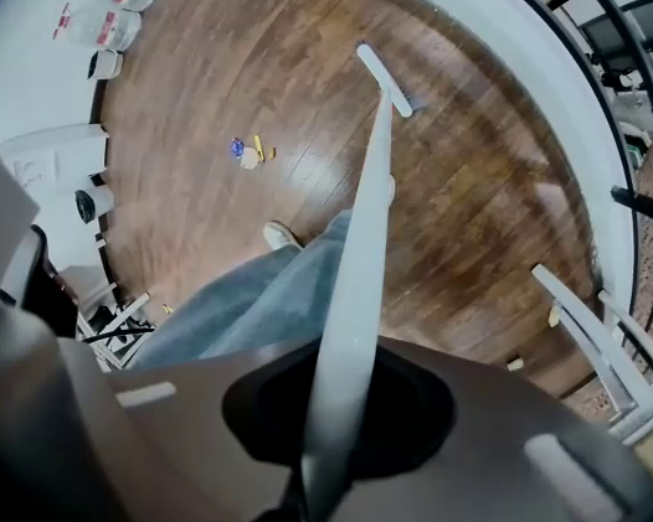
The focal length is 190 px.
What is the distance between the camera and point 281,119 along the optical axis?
0.532 meters

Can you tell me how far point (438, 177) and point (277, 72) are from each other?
65.8 centimetres

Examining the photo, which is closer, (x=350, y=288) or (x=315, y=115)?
(x=350, y=288)

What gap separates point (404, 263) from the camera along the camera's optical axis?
0.701 metres

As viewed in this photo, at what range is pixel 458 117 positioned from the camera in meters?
0.389

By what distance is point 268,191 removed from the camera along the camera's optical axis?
68.5 cm

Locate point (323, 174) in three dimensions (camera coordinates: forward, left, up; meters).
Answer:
(0.600, 0.015, 0.297)

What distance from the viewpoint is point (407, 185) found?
54.7cm

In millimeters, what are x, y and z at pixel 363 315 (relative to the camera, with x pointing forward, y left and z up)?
(93, -18, -28)

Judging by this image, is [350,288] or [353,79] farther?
[353,79]

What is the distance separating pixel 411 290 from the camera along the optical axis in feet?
2.493

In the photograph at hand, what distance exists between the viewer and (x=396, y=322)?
34.57 inches

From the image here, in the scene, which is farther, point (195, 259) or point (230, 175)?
point (195, 259)

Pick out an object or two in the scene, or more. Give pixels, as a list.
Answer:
- broom [370, 174]

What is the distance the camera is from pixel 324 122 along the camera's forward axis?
1.665 feet

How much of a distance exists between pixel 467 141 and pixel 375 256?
25.01 inches

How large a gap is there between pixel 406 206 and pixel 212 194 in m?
0.817

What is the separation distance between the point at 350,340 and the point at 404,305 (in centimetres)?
81.9
